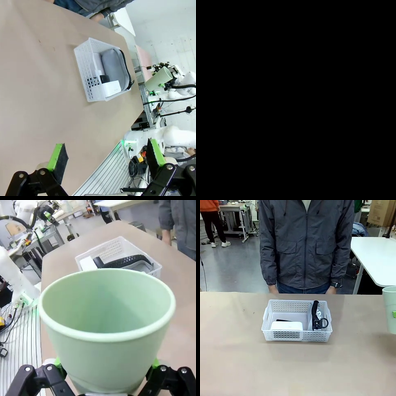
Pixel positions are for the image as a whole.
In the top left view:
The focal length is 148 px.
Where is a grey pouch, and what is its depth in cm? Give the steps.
Location: (112, 67)
Opposite edges: (110, 49), (122, 90)
Apparent span = sqrt((122 - 110)^2 + (90 - 49)^2) = 43 px
Physical span ≈ 19.0 cm
Depth = focal length * physical span / apparent span = 148 * 19.0 / 43 = 65.4 cm
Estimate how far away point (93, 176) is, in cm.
66.8
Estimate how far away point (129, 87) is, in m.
0.66
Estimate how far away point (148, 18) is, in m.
2.54
